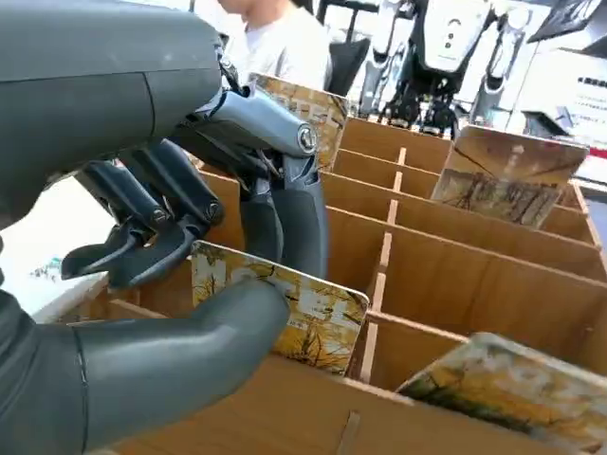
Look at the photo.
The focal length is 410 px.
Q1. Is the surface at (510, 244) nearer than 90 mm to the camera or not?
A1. Nope.

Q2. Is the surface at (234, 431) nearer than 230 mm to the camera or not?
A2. Yep.

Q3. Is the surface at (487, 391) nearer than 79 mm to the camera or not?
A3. Nope.

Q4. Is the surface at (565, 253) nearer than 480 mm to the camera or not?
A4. Yep.

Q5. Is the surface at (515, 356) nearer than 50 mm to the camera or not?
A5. Nope.

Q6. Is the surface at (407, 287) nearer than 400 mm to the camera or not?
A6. Yep.

